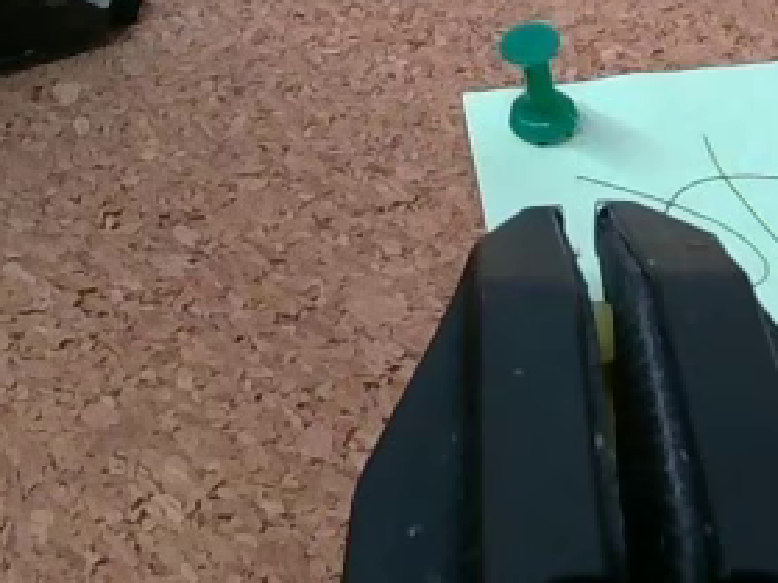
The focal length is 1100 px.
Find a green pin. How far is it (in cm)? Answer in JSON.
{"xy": [545, 115], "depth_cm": 12.7}
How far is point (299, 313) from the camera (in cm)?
11.2
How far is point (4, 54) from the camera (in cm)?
14.2
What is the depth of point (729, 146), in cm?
12.6
